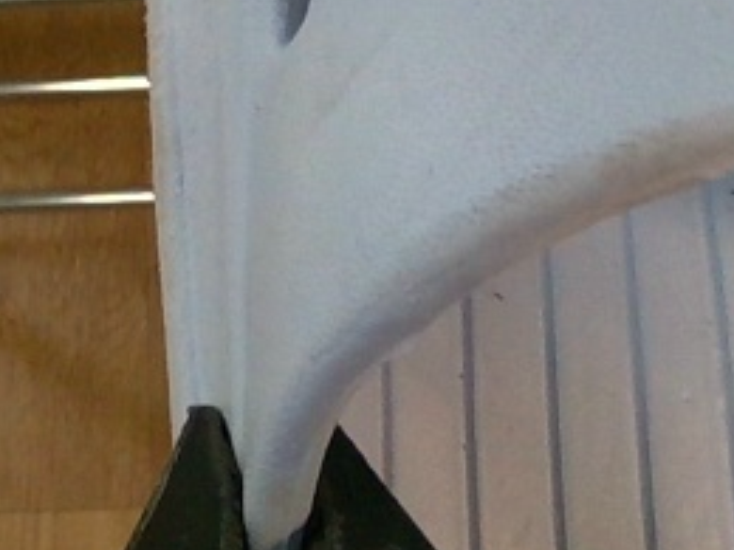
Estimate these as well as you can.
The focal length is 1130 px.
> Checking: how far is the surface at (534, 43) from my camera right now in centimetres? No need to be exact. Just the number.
7
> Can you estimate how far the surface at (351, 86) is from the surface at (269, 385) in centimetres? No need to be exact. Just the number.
2
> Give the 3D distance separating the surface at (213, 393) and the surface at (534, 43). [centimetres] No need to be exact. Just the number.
4
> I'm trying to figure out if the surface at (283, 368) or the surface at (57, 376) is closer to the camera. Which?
surface at (283, 368)
